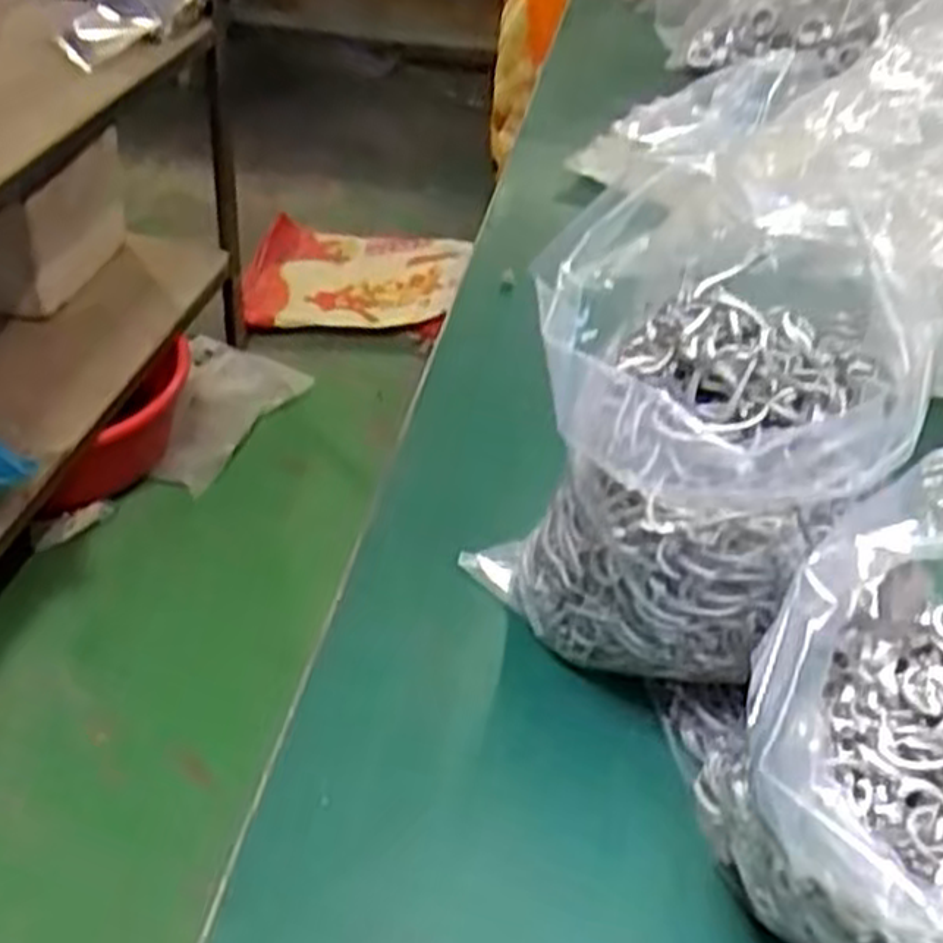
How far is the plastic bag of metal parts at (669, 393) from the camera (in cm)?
40.6
